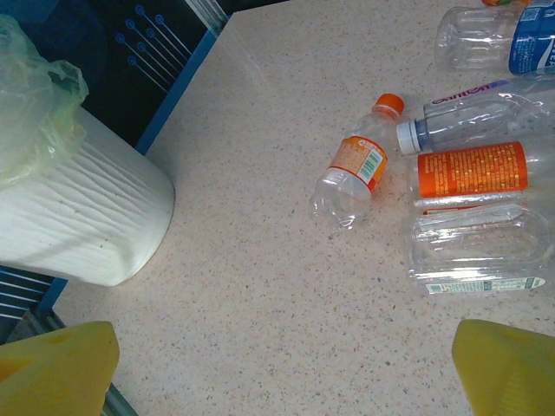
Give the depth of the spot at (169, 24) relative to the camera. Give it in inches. 28.6 in
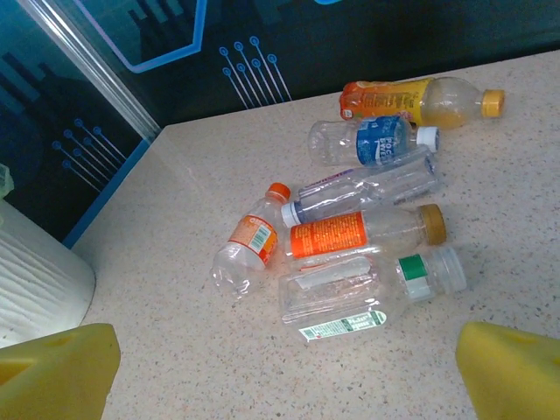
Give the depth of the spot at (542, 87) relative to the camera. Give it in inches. 16.5 in
